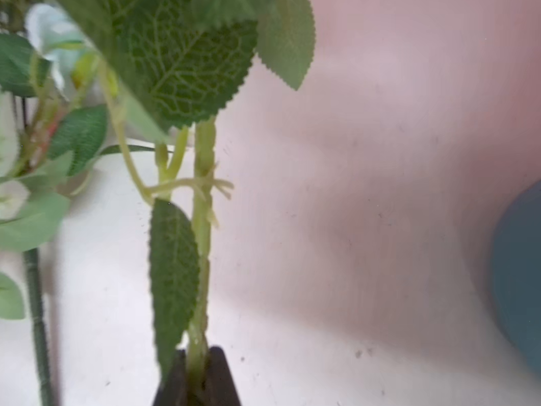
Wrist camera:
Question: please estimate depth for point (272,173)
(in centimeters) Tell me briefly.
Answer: In this image, the depth of point (272,173) is roughly 19.3 cm.

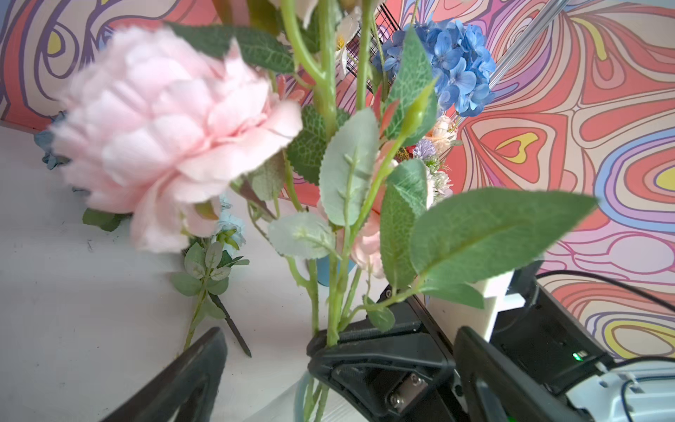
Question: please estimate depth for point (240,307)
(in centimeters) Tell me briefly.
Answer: In this image, the depth of point (240,307) is roughly 38.5 cm.

